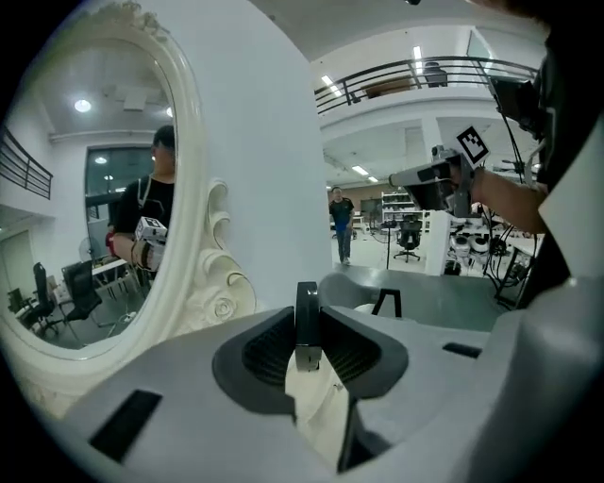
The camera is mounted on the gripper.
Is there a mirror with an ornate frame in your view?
Yes, on the left.
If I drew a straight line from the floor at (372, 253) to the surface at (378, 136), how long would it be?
about 8.9 feet
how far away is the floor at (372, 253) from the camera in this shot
about 11.2 feet
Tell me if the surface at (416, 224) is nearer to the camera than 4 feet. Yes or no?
no
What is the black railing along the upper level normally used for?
It is normally used to keep people from falling off the upper level.
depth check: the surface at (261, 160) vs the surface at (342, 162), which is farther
the surface at (342, 162)
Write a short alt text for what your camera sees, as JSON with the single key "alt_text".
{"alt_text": "Wrist-camera view of a gripper in a bright, white-walled room with office chairs, people and an upper level"}
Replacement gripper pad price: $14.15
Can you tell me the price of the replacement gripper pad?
The replacement gripper pad costs $14.15.
